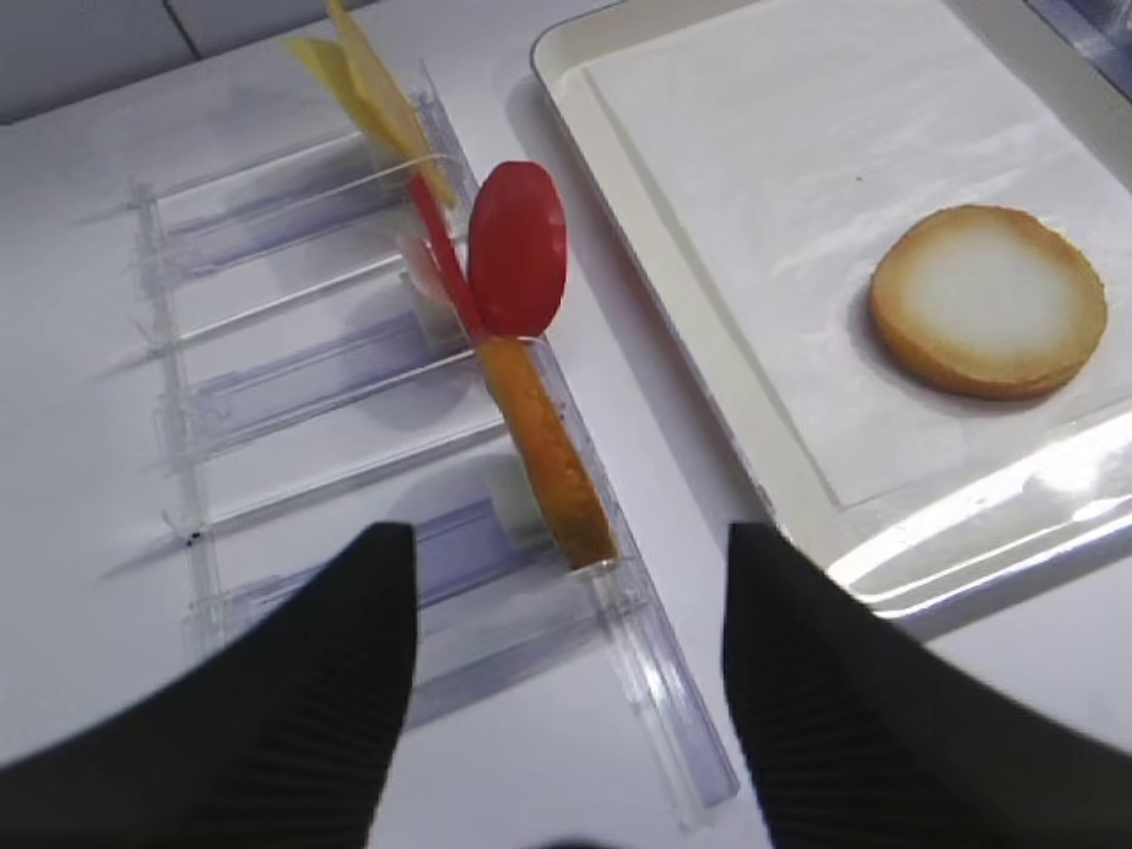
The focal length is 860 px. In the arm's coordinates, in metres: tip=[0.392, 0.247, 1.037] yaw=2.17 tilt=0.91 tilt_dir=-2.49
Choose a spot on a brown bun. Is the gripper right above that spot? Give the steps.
Brown bun: at (987, 305)
Going straight down, the gripper lands at: (615, 781)
Error right in the image ~ 0.170 m
Error up in the image ~ 0.184 m
Image right, in the arm's axes = (cos(yaw), sin(yaw)) = (cos(2.17), sin(2.17)) = (-0.564, 0.826)
Image up, in the arm's axes = (-sin(yaw), cos(yaw)) = (-0.826, -0.564)
Move = error right * image right + error up * image up = 0.170 * (-0.564, 0.826) + 0.184 * (-0.826, -0.564) = (-0.248, 0.037) m
Goal = tip + move = (0.392, 0.247) + (-0.248, 0.037) = (0.144, 0.284) m
Distance to move = sqrt((-0.248)**2 + 0.037**2) = 0.251 m
Lined up (within 0.02 m)? 0.251 >= 0.02, so no
